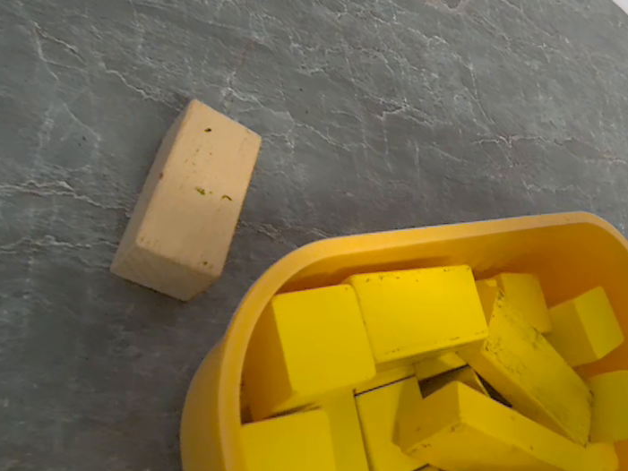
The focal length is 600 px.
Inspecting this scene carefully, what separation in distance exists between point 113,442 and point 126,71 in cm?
13.3

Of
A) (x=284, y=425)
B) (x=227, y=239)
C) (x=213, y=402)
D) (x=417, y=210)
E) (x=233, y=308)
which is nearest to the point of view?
(x=213, y=402)

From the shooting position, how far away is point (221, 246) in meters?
0.220

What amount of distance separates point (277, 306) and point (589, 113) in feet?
1.227

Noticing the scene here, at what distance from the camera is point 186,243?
21.4 cm

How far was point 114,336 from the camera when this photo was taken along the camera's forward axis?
0.731ft

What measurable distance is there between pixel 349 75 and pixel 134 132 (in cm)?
12.2

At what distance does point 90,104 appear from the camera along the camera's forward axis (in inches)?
9.68

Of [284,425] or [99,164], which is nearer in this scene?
[284,425]

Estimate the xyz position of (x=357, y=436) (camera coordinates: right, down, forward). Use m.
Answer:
(0.018, 0.067, 0.218)

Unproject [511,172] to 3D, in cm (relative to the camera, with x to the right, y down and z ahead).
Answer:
(12.9, -3.8, 37.3)

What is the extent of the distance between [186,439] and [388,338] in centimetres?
7.0

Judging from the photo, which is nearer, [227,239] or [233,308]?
[227,239]

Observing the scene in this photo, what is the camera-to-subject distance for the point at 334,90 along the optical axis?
31.4 centimetres

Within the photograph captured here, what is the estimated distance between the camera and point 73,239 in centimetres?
22.6

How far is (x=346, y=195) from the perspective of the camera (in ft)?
0.966

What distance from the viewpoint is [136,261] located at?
0.708ft

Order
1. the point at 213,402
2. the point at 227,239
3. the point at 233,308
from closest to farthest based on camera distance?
the point at 213,402 → the point at 227,239 → the point at 233,308

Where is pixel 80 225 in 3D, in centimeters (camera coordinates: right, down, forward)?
(-7.9, -0.4, 22.9)

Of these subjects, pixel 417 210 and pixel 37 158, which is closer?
pixel 37 158

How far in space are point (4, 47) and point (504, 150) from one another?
10.69 inches

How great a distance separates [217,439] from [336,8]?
242 mm

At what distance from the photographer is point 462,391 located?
0.688ft
